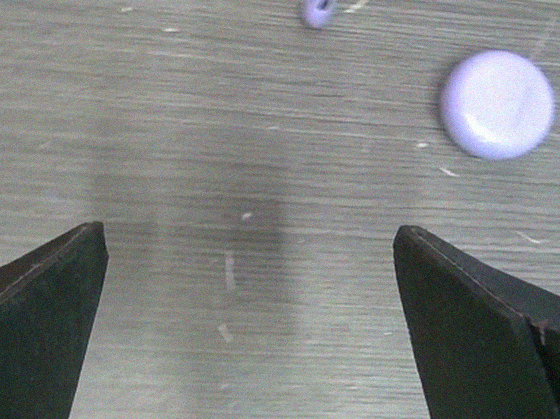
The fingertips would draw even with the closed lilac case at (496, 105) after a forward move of 8.8 centimetres.
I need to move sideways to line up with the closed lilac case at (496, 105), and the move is 10.6 centimetres to the right.
